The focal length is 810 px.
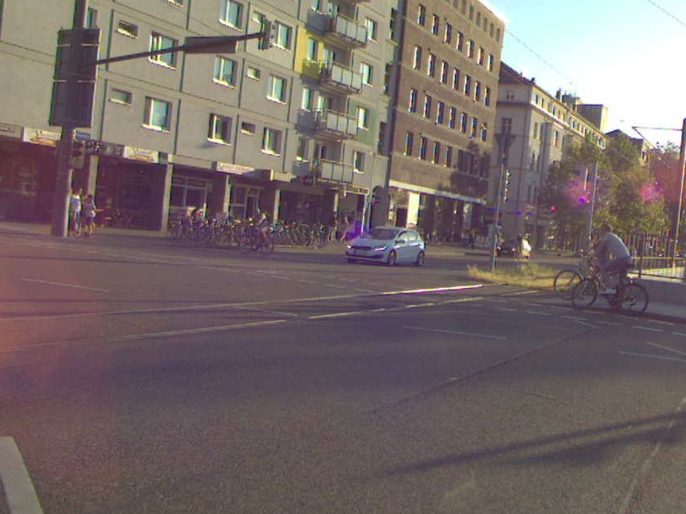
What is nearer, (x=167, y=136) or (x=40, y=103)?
(x=40, y=103)

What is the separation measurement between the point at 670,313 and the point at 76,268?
11515 mm

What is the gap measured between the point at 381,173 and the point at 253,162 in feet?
49.7

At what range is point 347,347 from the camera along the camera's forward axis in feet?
27.8

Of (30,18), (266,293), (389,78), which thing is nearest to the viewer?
(266,293)

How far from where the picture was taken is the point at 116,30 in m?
35.2

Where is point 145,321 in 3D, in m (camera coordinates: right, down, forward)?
(-2.16, 0.68, 9.46)

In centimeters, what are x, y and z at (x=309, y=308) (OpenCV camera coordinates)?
(-47, 72, 1207)

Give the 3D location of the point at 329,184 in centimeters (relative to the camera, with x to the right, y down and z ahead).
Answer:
(-73, -439, 5121)

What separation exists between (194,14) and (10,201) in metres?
12.1

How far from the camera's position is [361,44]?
166ft

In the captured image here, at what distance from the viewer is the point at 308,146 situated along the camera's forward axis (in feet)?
159

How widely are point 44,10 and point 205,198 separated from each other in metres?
15.7

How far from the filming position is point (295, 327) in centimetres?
980

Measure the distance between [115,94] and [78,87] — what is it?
698 centimetres

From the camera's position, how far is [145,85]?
37018 mm

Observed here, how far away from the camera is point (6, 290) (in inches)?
429

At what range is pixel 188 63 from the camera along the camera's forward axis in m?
39.1

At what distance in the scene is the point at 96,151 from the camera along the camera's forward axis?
126 feet

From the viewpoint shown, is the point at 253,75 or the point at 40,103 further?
the point at 253,75

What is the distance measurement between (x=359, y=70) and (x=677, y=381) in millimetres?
46415

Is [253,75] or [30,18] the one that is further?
[253,75]

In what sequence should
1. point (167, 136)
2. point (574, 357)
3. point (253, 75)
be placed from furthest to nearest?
point (253, 75) > point (167, 136) > point (574, 357)
